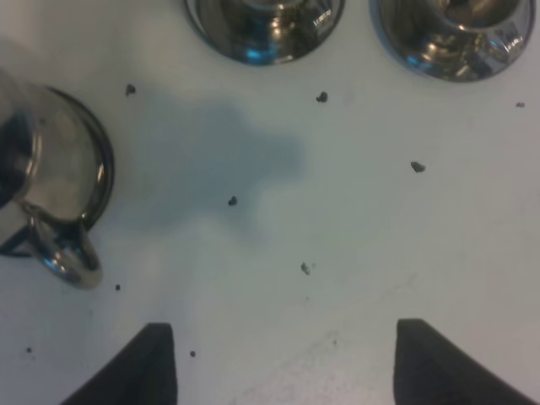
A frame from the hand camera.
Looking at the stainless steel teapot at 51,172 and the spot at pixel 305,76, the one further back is the spot at pixel 305,76.
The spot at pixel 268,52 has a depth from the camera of 31.2 centimeters.
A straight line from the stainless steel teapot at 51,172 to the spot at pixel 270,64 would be 14.4 centimeters long.
